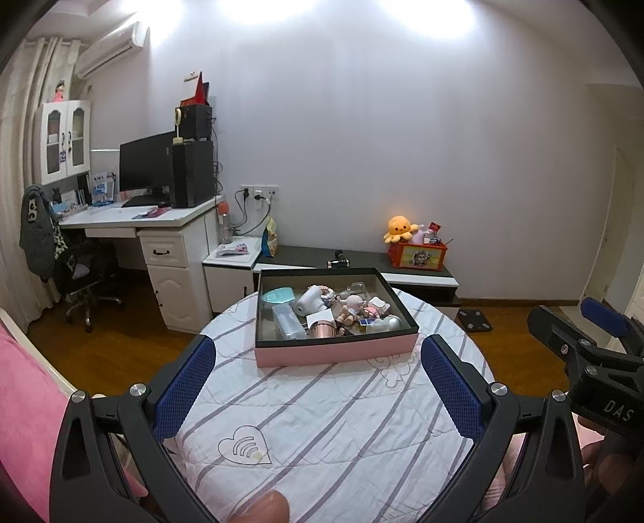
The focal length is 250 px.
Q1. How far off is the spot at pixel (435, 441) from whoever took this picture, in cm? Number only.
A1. 24.9

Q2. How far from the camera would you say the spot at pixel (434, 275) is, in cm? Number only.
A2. 135.3

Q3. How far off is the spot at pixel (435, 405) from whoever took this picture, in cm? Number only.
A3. 30.6

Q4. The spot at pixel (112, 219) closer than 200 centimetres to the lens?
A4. Yes

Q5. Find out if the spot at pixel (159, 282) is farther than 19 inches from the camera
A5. Yes

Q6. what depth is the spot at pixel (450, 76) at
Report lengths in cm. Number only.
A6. 105.9

